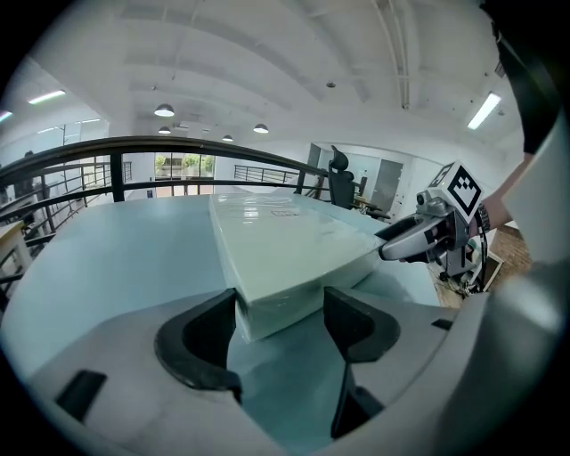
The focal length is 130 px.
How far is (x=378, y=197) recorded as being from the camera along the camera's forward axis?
15.562 ft

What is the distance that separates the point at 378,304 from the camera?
0.194 feet

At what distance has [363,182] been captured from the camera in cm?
349.2

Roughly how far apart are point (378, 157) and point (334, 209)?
234.78 inches

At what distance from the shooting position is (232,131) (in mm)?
5655

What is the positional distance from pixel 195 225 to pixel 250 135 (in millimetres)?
7448

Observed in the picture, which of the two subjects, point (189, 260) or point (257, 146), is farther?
point (257, 146)

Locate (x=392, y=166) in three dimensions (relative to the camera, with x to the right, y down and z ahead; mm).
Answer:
(4333, -2338, 4207)

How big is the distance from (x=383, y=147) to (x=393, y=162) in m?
1.950

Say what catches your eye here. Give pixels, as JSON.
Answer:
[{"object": "box", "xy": [285, 254]}]

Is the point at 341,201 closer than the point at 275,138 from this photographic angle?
Yes

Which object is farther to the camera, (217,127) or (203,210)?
(217,127)

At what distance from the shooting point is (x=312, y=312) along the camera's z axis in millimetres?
122

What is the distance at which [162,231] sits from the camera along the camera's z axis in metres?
0.230

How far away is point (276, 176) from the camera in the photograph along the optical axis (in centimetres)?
613.4

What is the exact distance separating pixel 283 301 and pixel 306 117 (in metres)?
5.975

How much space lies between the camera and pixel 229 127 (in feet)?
18.038

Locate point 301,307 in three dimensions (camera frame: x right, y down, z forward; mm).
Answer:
(17, 74, 109)
